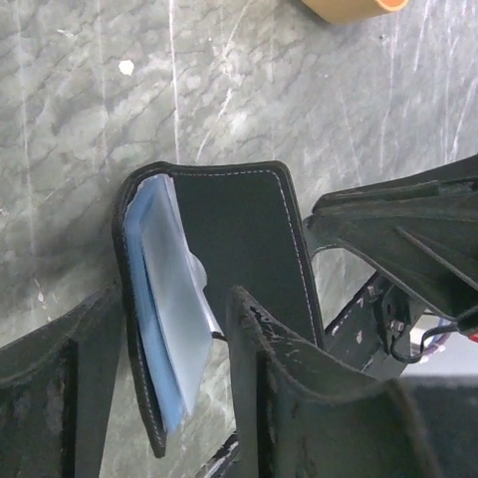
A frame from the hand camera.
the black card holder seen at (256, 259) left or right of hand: Right
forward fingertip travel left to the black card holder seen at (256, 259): 0.04 metres
